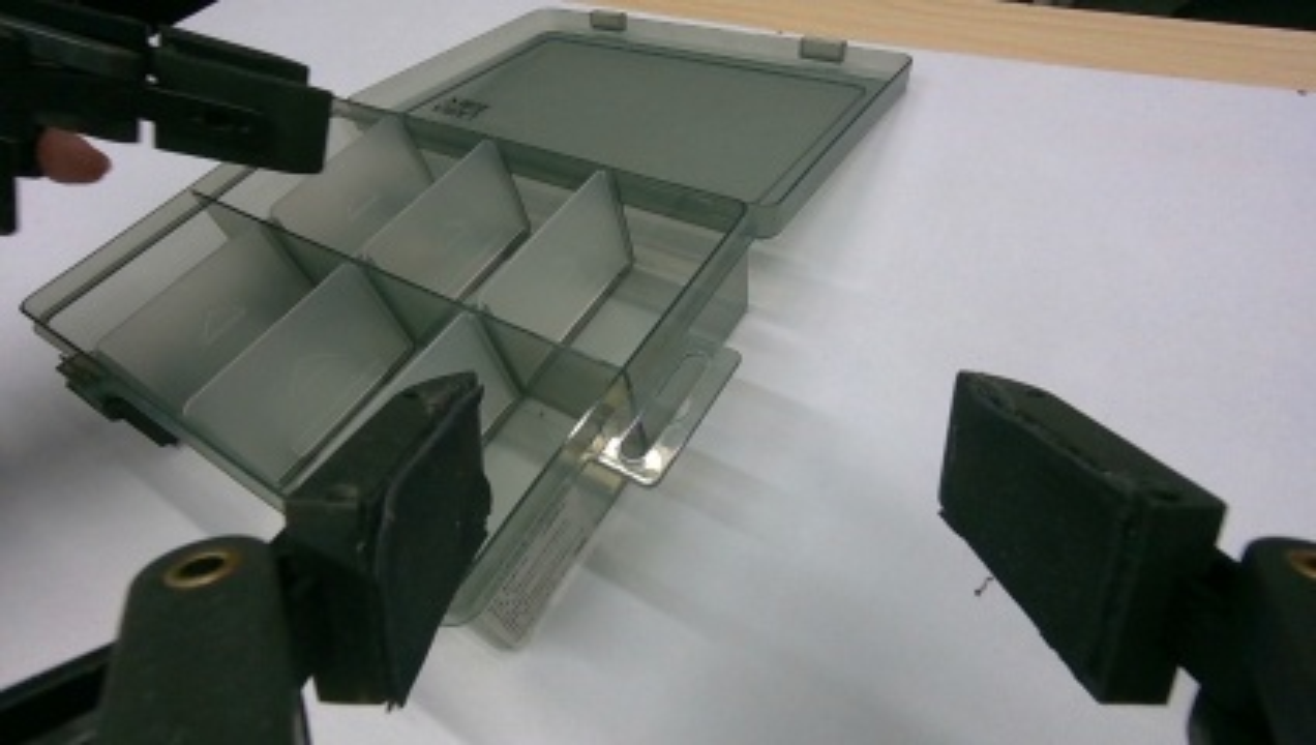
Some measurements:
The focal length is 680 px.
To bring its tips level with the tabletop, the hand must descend 7.1 centimetres.
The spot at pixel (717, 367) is 3.5 centimetres above the tabletop.
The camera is 16.5 centimetres above the tabletop.
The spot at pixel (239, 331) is 1.8 centimetres above the tabletop.
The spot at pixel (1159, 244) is 0.0 centimetres above the tabletop.
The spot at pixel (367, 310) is 2.6 centimetres above the tabletop.
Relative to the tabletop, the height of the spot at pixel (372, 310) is 2.5 centimetres.
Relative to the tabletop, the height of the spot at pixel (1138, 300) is 0.0 centimetres.
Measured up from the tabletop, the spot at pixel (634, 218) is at 2.3 centimetres.
